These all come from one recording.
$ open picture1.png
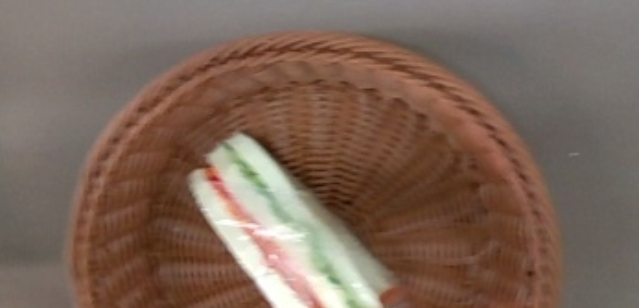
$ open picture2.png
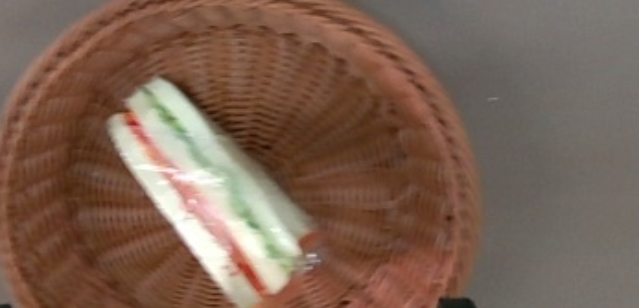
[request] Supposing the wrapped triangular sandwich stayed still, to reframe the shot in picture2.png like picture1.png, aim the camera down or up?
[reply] Up.
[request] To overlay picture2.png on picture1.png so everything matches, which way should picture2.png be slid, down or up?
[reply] Down.
